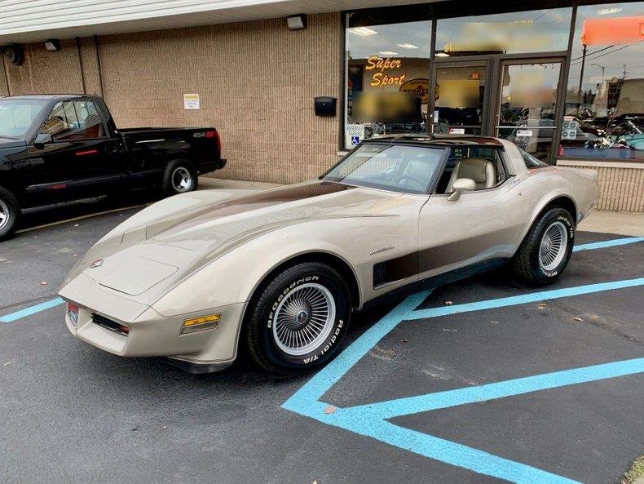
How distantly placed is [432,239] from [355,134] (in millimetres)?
6605

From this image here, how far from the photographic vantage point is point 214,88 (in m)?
11.4

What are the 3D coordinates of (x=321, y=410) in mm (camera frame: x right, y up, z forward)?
(-2, -998, 2865)

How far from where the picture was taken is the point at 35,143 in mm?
6809

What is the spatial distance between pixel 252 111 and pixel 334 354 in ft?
28.4

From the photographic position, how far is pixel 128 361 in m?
3.39

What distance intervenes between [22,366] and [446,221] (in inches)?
130

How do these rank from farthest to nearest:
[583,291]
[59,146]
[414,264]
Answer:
1. [59,146]
2. [583,291]
3. [414,264]

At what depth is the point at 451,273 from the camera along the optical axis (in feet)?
13.3

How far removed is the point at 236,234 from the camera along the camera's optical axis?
10.3 ft

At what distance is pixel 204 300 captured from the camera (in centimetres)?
272

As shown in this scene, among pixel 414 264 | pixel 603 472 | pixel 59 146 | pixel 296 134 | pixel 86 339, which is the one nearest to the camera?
pixel 603 472

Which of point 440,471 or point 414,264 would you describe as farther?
point 414,264

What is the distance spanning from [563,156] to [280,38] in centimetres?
610

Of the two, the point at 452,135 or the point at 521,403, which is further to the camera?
the point at 452,135

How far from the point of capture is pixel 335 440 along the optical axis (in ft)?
8.54

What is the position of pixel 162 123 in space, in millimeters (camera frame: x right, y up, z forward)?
(-4172, 3094, 12625)

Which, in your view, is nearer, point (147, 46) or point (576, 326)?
point (576, 326)

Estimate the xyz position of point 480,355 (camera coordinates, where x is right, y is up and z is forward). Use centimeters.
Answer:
(115, -82, 349)

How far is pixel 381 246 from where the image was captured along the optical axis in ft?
11.5

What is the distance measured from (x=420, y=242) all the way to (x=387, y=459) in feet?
5.71

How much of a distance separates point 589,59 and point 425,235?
6.35 m

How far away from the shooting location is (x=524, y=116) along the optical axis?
854 cm
